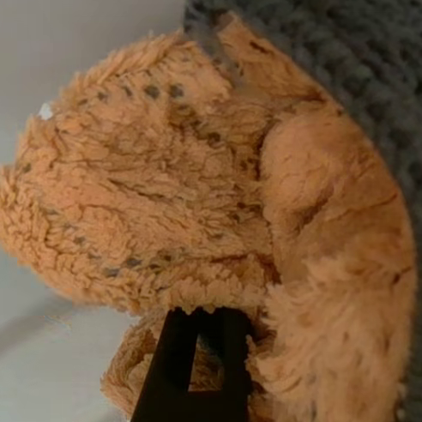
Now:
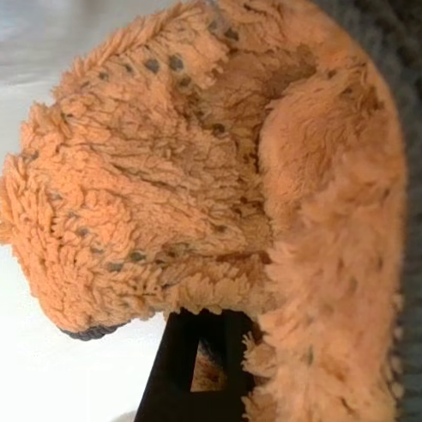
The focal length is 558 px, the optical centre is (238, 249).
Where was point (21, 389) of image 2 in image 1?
out of view
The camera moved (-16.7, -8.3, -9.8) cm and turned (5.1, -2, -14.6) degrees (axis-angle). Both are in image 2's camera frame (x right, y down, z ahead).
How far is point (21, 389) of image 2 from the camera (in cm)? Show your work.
Same point in image 1: out of view, so can't triangulate
Depth: about 27.8 cm
